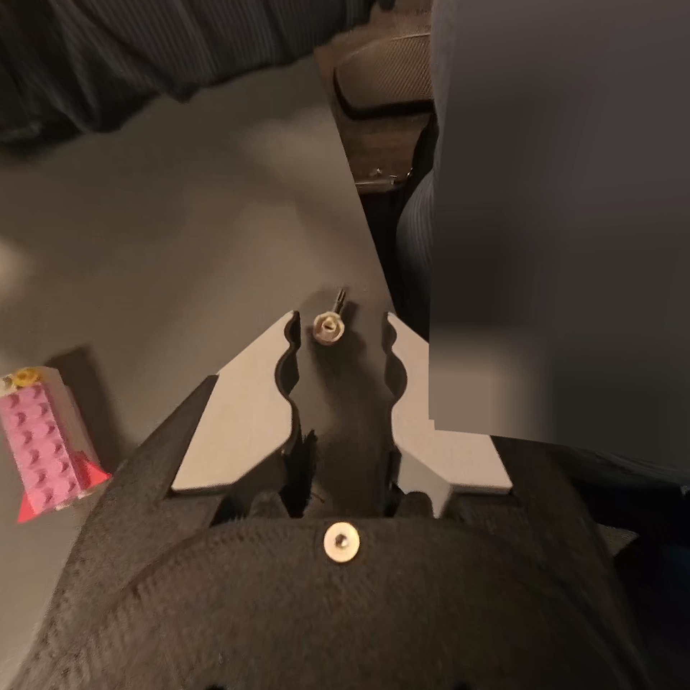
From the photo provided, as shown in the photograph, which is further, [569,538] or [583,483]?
[583,483]

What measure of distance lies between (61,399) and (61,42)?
17.1 cm

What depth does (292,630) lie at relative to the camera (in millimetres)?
41

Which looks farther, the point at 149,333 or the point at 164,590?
the point at 149,333

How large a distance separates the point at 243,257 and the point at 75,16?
0.128 m

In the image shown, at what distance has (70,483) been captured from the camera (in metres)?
0.111

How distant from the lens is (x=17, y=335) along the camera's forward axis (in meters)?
0.136

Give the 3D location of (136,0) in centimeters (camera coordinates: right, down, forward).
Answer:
(-10.3, -16.9, 14.2)

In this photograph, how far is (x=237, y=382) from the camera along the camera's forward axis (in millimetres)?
90

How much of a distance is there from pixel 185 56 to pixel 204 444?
0.728 ft

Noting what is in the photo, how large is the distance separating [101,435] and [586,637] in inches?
6.72

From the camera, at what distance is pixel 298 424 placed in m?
0.077

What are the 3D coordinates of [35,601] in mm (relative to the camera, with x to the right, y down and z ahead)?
(-122, 101, 114)

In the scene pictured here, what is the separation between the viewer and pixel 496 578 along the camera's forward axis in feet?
0.151

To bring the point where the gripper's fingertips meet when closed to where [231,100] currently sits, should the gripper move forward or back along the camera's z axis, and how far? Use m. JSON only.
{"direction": "forward", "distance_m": 0.038}

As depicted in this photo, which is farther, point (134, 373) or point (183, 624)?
point (134, 373)

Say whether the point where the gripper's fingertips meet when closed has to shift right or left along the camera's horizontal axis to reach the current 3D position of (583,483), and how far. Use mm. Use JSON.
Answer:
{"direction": "right", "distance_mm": 175}

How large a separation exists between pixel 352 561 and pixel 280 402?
1.74 inches

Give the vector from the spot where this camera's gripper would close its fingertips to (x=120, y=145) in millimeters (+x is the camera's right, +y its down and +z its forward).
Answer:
(-132, -102, 17)

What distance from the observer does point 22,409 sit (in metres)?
0.116

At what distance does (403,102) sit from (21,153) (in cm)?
32.0

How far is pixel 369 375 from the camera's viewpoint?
0.522 feet

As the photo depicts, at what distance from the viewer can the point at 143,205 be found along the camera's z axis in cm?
16.2

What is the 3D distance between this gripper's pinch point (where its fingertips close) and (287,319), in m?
0.038

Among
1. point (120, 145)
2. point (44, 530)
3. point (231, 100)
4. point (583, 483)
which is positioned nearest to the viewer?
point (44, 530)

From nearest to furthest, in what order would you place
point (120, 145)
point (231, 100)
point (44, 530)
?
point (44, 530) < point (120, 145) < point (231, 100)

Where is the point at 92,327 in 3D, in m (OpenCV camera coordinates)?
(-0.124, -0.009, 0.142)
